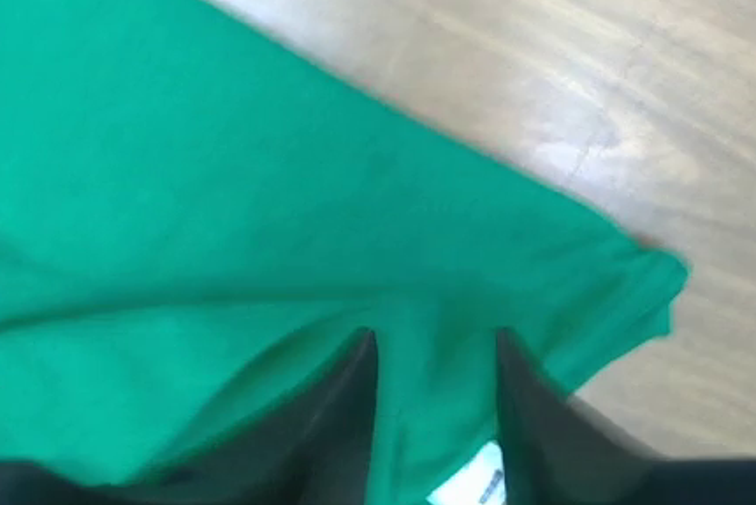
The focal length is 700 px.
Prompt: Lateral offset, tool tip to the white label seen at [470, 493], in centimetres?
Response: right: 0.9 cm

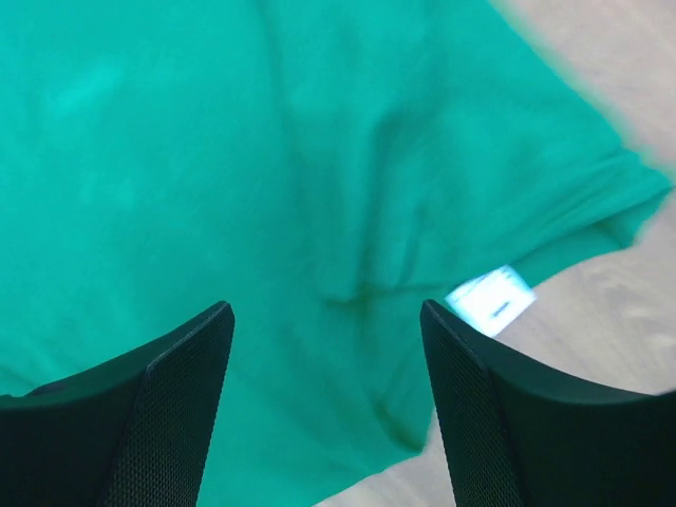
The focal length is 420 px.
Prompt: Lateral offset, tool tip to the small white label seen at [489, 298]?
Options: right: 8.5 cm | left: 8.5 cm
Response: right: 8.5 cm

